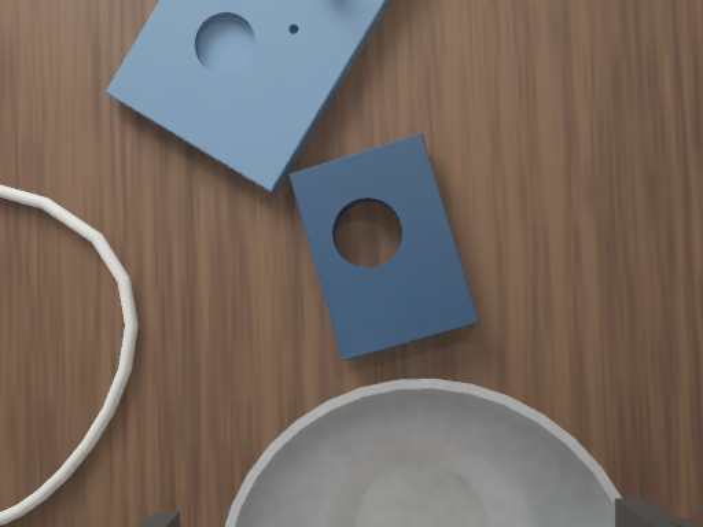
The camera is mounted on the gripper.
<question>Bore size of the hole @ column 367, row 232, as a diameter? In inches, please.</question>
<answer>1.1</answer>
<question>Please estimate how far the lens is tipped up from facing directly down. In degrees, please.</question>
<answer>6</answer>
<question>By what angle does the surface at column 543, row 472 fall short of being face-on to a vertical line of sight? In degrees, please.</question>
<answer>54</answer>
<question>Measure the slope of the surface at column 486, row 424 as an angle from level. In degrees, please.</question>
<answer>53</answer>
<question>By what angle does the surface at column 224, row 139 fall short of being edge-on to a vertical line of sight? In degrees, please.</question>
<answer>90</answer>
